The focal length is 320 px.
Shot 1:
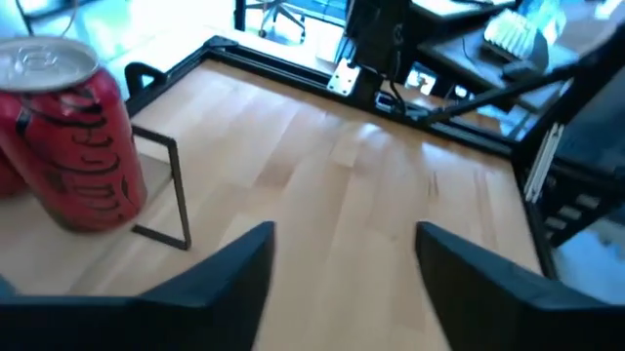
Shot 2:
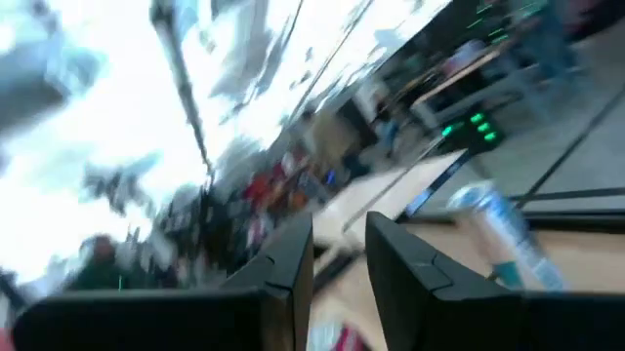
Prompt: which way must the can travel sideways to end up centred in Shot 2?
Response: left

